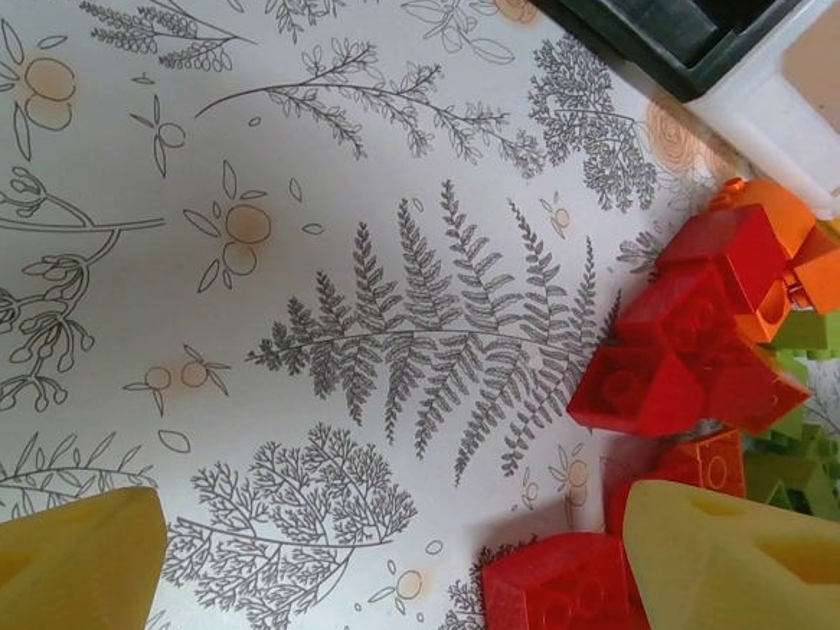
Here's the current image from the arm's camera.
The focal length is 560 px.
fingertips to the red brick near (559, 591), forward component along the gripper's axis only?
5.1 centimetres.
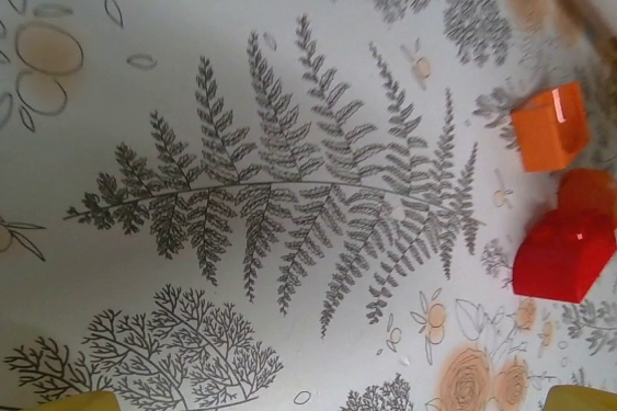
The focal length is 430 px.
fingertips to the orange lego near (550, 125), forward component along the gripper's axis only?
12.8 centimetres.
